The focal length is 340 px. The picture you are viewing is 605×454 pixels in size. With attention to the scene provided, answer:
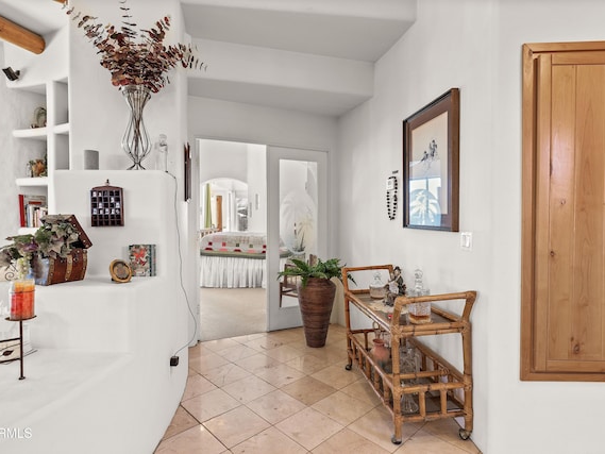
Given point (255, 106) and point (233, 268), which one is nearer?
point (255, 106)

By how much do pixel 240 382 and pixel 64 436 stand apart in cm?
159

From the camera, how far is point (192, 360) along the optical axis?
3097mm

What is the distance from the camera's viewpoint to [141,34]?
2277mm

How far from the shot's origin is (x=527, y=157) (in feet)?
5.97

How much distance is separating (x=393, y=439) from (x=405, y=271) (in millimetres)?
1237

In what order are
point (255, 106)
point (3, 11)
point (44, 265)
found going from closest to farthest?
point (44, 265) < point (3, 11) < point (255, 106)

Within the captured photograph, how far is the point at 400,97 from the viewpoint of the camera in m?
2.92

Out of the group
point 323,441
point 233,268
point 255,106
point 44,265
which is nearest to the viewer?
point 44,265

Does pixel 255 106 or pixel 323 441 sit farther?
pixel 255 106

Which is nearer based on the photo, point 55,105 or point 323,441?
point 323,441

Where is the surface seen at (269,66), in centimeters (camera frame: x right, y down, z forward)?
(-31, -151, 322)

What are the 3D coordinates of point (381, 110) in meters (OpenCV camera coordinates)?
(0.75, -1.12, 3.29)

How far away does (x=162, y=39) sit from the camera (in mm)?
2055

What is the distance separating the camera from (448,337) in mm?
2280

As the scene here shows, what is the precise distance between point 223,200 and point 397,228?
603 cm

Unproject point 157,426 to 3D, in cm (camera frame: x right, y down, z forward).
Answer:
(-82, 113, 192)

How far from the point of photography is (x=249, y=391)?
2551 mm

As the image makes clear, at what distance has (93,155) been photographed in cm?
209

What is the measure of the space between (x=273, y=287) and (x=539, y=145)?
114 inches

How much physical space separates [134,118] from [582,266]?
106 inches

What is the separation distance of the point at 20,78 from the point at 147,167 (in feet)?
5.47

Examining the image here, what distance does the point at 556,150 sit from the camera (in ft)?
5.96
